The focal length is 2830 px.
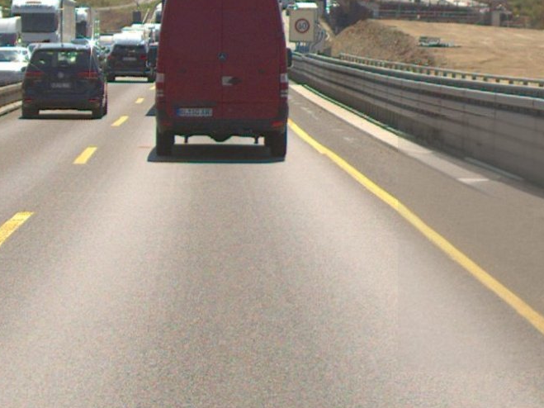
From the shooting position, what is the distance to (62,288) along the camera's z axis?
721 inches

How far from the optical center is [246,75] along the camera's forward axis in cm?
4044

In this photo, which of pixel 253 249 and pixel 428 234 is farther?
pixel 428 234

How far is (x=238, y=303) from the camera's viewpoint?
1754 centimetres

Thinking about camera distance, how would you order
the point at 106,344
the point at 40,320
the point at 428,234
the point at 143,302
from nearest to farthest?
the point at 106,344 < the point at 40,320 < the point at 143,302 < the point at 428,234

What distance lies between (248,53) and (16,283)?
71.8 feet

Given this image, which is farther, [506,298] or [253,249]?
[253,249]

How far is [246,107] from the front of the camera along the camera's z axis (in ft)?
133

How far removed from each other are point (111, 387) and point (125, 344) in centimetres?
189

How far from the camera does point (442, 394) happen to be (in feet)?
42.8

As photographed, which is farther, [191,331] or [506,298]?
[506,298]

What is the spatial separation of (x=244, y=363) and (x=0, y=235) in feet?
31.0

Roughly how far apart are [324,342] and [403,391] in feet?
7.17

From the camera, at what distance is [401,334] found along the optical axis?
1566 centimetres

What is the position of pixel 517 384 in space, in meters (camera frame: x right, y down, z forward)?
(1.16, 0.84, 13.46)

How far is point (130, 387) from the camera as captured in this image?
13057 millimetres

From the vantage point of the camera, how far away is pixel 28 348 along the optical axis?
1475 centimetres

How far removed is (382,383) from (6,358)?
80.0 inches

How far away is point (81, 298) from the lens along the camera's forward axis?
698 inches

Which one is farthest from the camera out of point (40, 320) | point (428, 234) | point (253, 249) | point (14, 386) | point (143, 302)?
point (428, 234)

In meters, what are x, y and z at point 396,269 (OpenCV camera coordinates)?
(0.89, 0.46, 20.29)

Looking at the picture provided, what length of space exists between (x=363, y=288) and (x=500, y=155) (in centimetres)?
2061

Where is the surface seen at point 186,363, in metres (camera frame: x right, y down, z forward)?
(-0.42, 0.79, 14.08)
